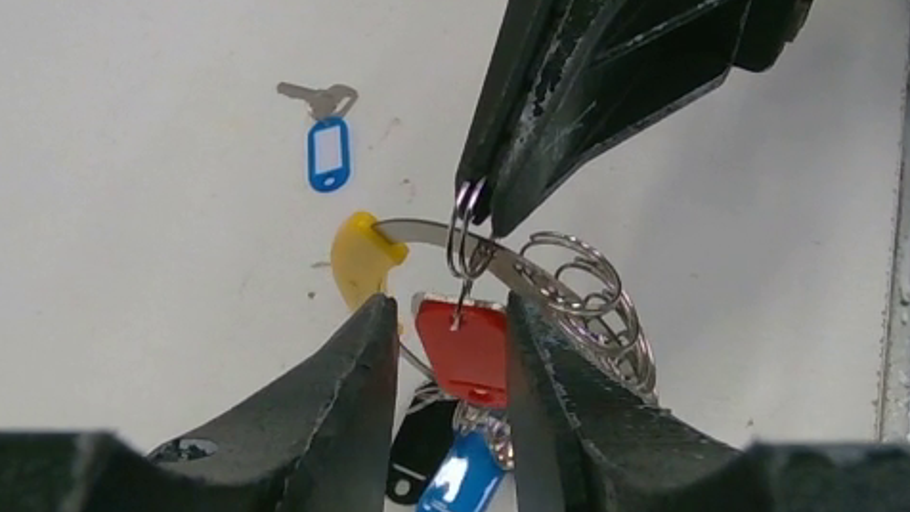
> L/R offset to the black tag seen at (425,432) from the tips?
left 1.2 cm
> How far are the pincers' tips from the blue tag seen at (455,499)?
14.3 cm
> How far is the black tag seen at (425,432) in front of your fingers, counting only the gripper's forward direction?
4.0 cm
